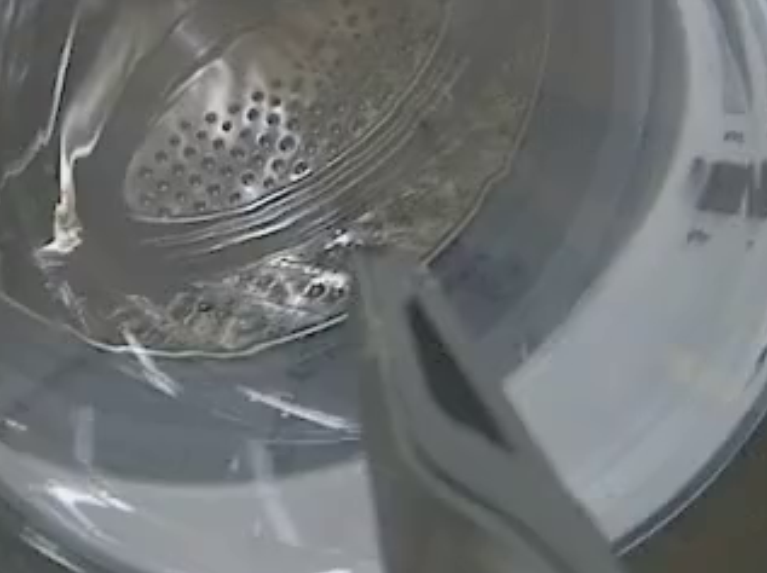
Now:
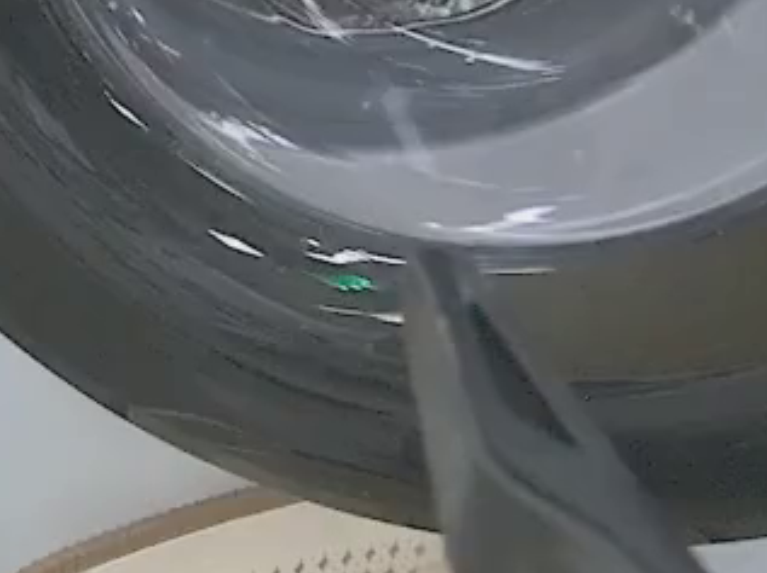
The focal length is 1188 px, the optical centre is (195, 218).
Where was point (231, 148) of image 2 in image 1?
[50, 491]
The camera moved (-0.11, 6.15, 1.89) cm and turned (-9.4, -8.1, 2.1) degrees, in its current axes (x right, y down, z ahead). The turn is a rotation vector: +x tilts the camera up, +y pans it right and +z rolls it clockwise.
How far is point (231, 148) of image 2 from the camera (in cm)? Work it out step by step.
Match in image 1: (50, 491)
Lens distortion: small
Corrected for the turn = (50, 491) rotated by (9.4, 8.1, -2.1) degrees = (227, 292)
Disparity in y = 292 − 148 = 144 px
Pixels from centre = 292 − 218 = 74 px
Depth = (focal length × move down − pixels from centre × move ahead) ÷ disparity = (1188 × 6.15 − 74 × 1.89) ÷ 144 = (7306.2 − 139.86) ÷ 144 = 7166.34 ÷ 144 = 49.8 cm
